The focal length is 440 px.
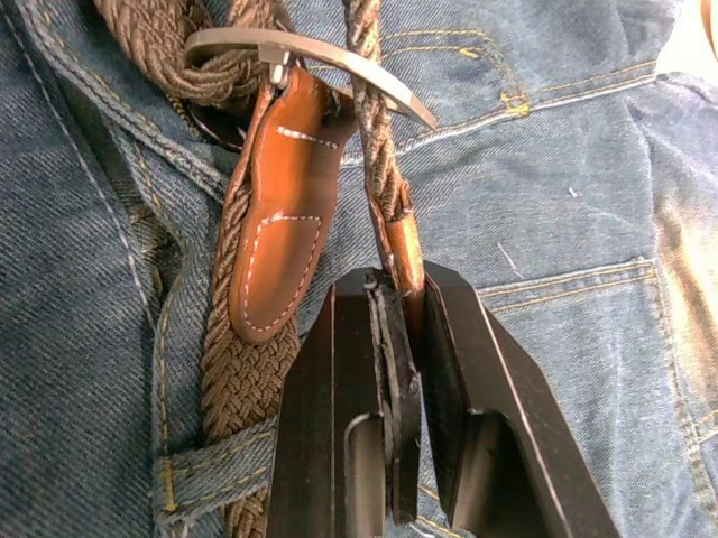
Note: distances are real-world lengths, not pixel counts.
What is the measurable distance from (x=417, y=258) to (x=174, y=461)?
0.070m

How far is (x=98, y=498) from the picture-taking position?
3.69 inches

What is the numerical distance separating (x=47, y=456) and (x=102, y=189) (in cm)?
6.2

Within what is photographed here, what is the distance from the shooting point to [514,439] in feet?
0.190

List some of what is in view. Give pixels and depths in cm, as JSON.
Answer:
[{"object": "braided belt", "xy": [241, 371], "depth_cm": 10.5}, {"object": "buckle", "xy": [294, 57], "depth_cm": 8.8}]

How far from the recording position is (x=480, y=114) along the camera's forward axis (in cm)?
18.9

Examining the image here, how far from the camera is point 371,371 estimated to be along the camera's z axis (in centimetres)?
6.3

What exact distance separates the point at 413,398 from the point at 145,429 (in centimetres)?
6.7

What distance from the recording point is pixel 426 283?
0.265 feet

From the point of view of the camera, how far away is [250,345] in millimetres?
107

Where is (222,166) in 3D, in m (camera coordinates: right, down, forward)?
(-0.036, -0.025, 0.113)

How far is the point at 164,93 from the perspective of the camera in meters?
0.111

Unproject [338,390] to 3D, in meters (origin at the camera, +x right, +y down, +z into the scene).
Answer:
(-0.003, 0.017, 0.061)

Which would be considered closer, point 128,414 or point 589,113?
point 128,414

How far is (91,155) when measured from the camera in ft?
0.364

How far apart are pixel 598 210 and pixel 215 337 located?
0.189m

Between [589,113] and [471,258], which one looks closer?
[471,258]

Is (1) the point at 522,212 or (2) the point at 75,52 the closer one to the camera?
(2) the point at 75,52
